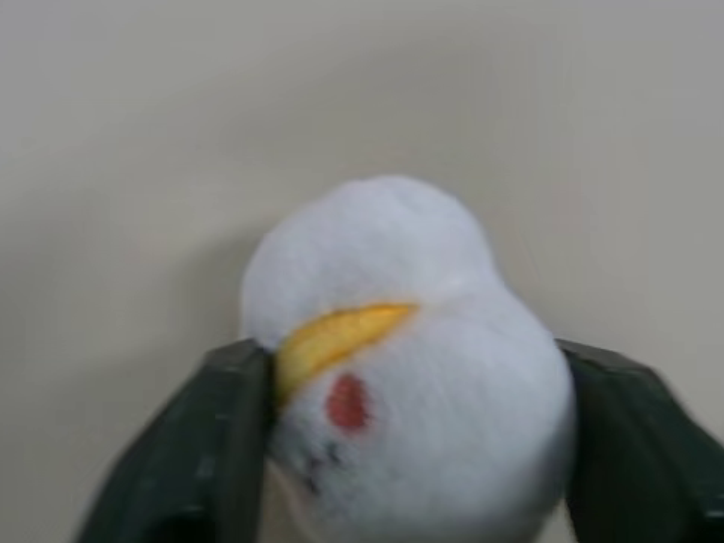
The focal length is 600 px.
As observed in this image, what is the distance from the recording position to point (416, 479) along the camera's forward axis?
7.7 centimetres

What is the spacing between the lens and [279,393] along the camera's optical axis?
0.291 ft

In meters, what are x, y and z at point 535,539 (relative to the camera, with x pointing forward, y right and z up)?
(0.083, 0.025, -0.039)

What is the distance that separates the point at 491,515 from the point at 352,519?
0.062ft

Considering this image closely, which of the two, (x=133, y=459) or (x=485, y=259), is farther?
(x=485, y=259)

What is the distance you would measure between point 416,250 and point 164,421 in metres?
0.043

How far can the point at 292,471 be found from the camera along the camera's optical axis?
86 millimetres

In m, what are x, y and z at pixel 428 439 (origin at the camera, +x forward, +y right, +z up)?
(0.077, 0.009, -0.022)

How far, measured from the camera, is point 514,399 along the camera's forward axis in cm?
7.7

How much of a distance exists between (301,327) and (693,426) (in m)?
0.054

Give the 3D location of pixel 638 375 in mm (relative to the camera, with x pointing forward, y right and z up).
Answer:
(79, 37, -14)

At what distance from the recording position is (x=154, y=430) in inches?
2.79

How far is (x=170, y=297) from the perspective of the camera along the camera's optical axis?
0.110m

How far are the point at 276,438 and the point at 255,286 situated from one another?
25 mm

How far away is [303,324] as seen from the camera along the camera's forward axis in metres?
0.092

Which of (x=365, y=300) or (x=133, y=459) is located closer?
(x=133, y=459)

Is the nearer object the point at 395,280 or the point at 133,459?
the point at 133,459

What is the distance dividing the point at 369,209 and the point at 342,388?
3.0 centimetres

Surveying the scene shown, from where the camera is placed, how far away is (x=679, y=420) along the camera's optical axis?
70 millimetres

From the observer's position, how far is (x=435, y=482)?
7.7cm

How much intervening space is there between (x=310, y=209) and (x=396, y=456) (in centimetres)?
4.4
